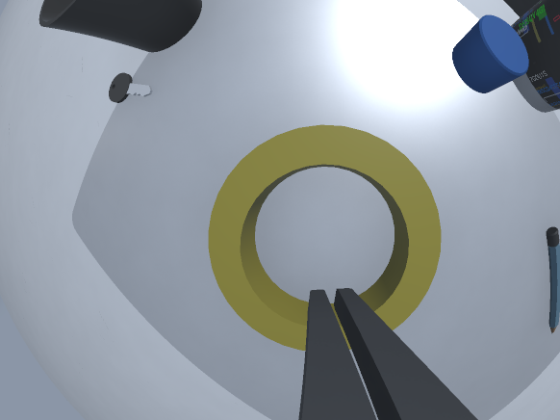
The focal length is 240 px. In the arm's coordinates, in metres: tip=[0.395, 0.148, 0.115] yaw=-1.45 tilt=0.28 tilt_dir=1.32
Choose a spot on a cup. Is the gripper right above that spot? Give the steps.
Cup: at (124, 12)
Where the gripper would land: (328, 264)
Error right in the picture ~ -0.094 m
Error up in the picture ~ 0.130 m
Picture right, in the arm's axes = (cos(yaw), sin(yaw)) = (cos(-1.45), sin(-1.45)) = (0.121, -0.993)
Picture up, in the arm's axes = (-sin(yaw), cos(yaw)) = (0.993, 0.121)
Move = error right * picture right + error up * picture up = -0.094 * (0.121, -0.993) + 0.130 * (0.993, 0.121) = (0.118, 0.109) m
Goal = tip + move = (0.395, 0.148) + (0.118, 0.109) = (0.513, 0.257) m
Length of the move = sqrt(0.118**2 + 0.109**2) = 0.161 m
Lined up (within 0.02 m)? 0.161 >= 0.02, so no
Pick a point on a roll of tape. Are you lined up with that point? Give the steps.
Roll of tape: at (297, 153)
Where the gripper would land: (328, 264)
Error right in the picture ~ -0.015 m
Error up in the picture ~ 0.055 m
Picture right, in the arm's axes = (cos(yaw), sin(yaw)) = (cos(-1.45), sin(-1.45)) = (0.121, -0.993)
Picture up, in the arm's axes = (-sin(yaw), cos(yaw)) = (0.993, 0.121)
Move = error right * picture right + error up * picture up = -0.015 * (0.121, -0.993) + 0.055 * (0.993, 0.121) = (0.053, 0.022) m
Goal = tip + move = (0.395, 0.148) + (0.053, 0.022) = (0.448, 0.170) m
Length of the move = sqrt(0.053**2 + 0.022**2) = 0.057 m
Lined up (within 0.02 m)? 0.057 >= 0.02, so no
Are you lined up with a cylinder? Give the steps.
Cylinder: at (478, 64)
Where the gripper would land: (328, 264)
Error right in the picture ~ 0.077 m
Error up in the picture ~ 0.108 m
Picture right, in the arm's axes = (cos(yaw), sin(yaw)) = (cos(-1.45), sin(-1.45)) = (0.121, -0.993)
Picture up, in the arm's axes = (-sin(yaw), cos(yaw)) = (0.993, 0.121)
Move = error right * picture right + error up * picture up = 0.077 * (0.121, -0.993) + 0.108 * (0.993, 0.121) = (0.117, -0.063) m
Goal = tip + move = (0.395, 0.148) + (0.117, -0.063) = (0.512, 0.085) m
Length of the move = sqrt(0.117**2 + (-0.063)**2) = 0.133 m
Lined up (within 0.02 m)? 0.133 >= 0.02, so no
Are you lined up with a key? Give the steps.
Key: at (126, 88)
Where the gripper would land: (328, 264)
Error right in the picture ~ -0.138 m
Error up in the picture ~ 0.111 m
Picture right, in the arm's axes = (cos(yaw), sin(yaw)) = (cos(-1.45), sin(-1.45)) = (0.121, -0.993)
Picture up, in the arm's axes = (-sin(yaw), cos(yaw)) = (0.993, 0.121)
Move = error right * picture right + error up * picture up = -0.138 * (0.121, -0.993) + 0.111 * (0.993, 0.121) = (0.094, 0.150) m
Goal = tip + move = (0.395, 0.148) + (0.094, 0.150) = (0.489, 0.298) m
Length of the move = sqrt(0.094**2 + 0.150**2) = 0.177 m
Lined up (within 0.02 m)? 0.177 >= 0.02, so no
